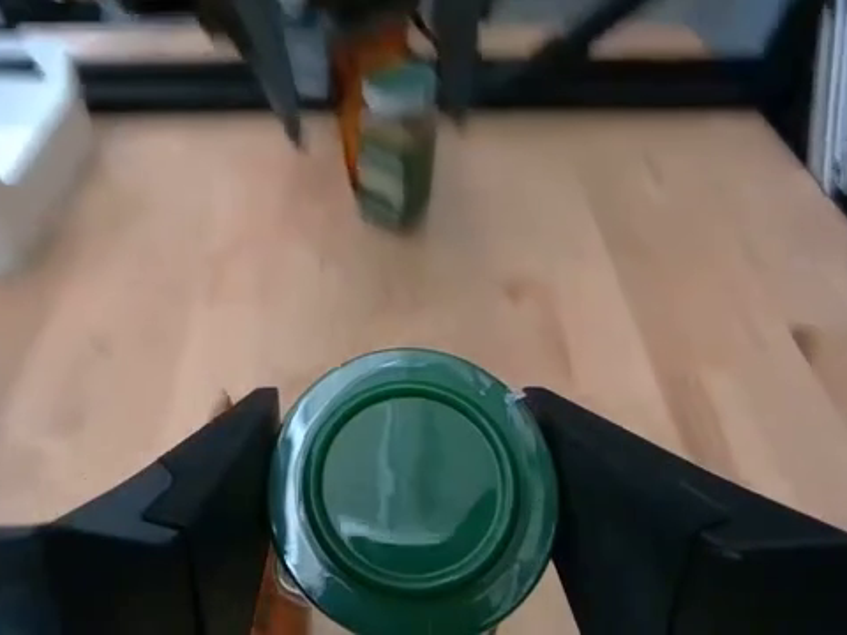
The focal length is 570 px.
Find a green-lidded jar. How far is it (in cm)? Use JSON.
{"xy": [413, 485], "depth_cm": 8.1}
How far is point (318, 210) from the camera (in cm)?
43.1
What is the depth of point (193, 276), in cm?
39.0
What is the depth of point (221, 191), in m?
0.45
